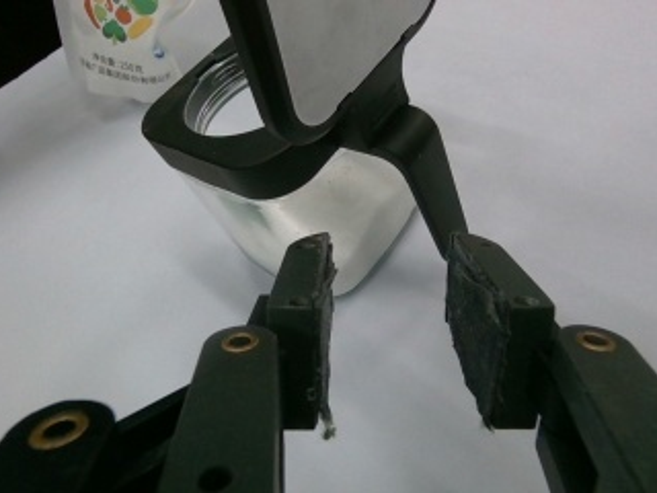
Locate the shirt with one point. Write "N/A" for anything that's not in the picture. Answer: N/A
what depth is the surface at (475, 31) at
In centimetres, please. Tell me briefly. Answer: About 27.3 centimetres from the camera.
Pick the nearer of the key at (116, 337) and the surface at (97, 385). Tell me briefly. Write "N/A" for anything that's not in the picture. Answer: N/A
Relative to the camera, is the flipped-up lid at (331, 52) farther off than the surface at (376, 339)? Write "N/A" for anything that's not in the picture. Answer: No.
